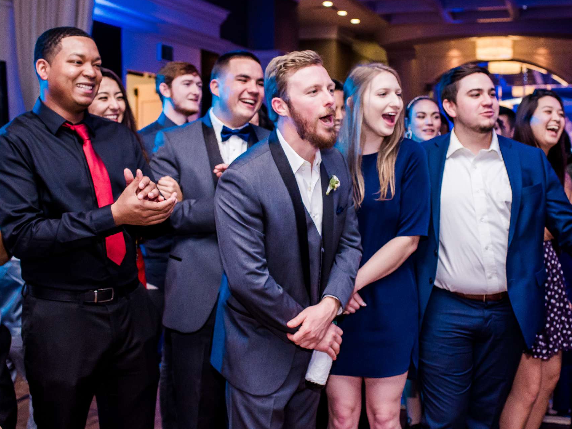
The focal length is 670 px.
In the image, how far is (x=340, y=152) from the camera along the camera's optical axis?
2.44 metres

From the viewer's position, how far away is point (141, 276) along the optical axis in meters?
3.21

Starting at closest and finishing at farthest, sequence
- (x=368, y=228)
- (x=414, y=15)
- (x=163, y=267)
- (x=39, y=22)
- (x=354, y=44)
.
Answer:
1. (x=368, y=228)
2. (x=163, y=267)
3. (x=39, y=22)
4. (x=414, y=15)
5. (x=354, y=44)

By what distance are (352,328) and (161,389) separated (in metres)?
1.29

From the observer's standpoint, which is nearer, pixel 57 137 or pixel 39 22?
pixel 57 137

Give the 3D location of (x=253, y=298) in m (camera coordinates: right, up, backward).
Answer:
(-0.09, -0.24, -1.93)

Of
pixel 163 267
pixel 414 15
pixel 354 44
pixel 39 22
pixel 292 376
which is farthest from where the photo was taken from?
pixel 354 44

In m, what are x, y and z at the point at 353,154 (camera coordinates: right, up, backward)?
(0.25, 0.22, -2.45)

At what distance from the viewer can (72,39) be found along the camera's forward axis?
220 cm

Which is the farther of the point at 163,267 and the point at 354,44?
the point at 354,44

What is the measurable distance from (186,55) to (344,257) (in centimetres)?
610

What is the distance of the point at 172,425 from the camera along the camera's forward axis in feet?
10.6

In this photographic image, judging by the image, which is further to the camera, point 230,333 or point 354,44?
point 354,44

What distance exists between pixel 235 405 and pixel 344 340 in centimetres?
54

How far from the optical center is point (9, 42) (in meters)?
5.08

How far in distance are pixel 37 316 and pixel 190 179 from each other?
2.60 feet

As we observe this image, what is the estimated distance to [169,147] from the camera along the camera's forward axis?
2680 mm

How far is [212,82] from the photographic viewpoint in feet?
9.46

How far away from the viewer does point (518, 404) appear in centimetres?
283

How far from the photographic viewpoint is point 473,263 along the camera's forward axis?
2494 mm

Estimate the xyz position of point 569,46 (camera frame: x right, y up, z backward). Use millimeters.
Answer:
(5672, 3353, -13221)

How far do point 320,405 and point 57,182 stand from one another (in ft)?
4.68

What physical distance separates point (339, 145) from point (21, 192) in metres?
1.11
